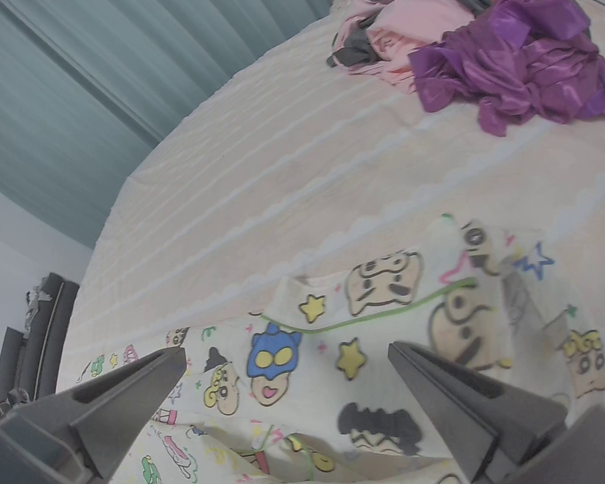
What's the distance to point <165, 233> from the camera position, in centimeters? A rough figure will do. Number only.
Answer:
38
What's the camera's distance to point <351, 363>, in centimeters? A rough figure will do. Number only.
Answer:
12
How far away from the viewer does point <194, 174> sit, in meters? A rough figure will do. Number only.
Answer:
0.45
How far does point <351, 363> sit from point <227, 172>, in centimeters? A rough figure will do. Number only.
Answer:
35
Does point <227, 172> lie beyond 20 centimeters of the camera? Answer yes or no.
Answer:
Yes
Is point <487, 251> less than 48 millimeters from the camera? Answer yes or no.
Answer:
No
